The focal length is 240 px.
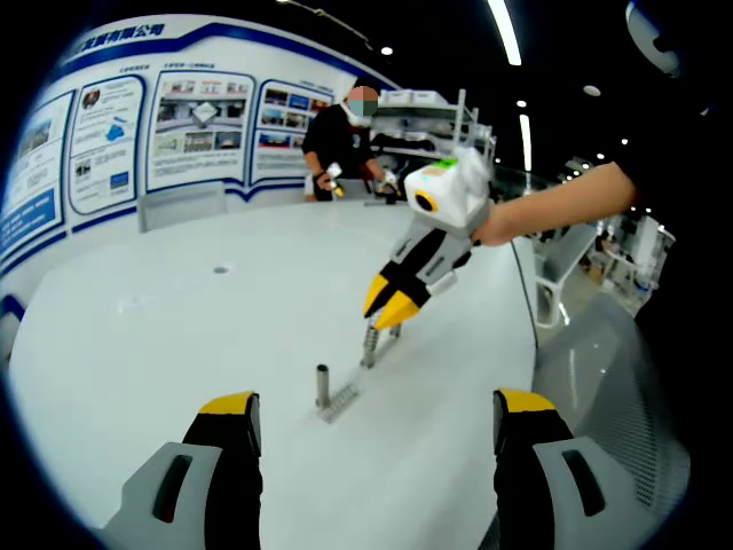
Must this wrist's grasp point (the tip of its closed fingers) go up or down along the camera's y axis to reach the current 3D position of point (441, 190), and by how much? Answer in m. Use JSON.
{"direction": "up", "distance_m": 0.139}

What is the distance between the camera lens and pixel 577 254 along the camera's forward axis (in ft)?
2.689

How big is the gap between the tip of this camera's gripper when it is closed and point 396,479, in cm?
12.9

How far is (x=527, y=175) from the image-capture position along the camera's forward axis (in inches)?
166.85

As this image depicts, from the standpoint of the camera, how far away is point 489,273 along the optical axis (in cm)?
66.5

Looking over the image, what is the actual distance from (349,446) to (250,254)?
50.5cm

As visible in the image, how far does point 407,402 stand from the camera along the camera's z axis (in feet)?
0.813

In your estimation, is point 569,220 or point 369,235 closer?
point 569,220

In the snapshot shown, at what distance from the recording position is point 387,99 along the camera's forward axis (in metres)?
2.248

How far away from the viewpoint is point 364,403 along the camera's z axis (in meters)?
0.240

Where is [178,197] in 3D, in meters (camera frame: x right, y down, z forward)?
(-0.799, -0.343, 0.717)

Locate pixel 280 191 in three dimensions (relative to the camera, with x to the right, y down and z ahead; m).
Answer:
(-0.956, -0.920, 2.263)

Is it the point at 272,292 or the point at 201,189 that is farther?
the point at 201,189

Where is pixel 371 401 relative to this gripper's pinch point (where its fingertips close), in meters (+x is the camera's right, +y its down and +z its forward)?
(-0.005, 0.074, 0.128)

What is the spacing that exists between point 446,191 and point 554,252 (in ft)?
4.663

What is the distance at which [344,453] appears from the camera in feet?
0.601

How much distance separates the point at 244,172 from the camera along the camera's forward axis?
6.077 feet

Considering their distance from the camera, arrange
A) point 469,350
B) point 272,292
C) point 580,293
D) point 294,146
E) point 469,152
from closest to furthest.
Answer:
point 469,152 < point 469,350 < point 272,292 < point 294,146 < point 580,293

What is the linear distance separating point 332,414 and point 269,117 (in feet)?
8.108

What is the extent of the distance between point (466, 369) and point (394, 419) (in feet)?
0.442

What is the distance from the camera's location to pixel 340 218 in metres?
1.020

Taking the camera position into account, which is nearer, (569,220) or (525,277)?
(569,220)

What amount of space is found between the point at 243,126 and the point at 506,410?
2.418 meters

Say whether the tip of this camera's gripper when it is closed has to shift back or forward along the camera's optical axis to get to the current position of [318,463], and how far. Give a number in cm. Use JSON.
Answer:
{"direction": "forward", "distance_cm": 5.4}

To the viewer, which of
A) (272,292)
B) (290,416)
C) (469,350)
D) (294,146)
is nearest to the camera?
(290,416)

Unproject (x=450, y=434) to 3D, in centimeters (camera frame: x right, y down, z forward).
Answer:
(8.2, 16.2, 21.0)

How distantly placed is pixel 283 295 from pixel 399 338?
0.704ft
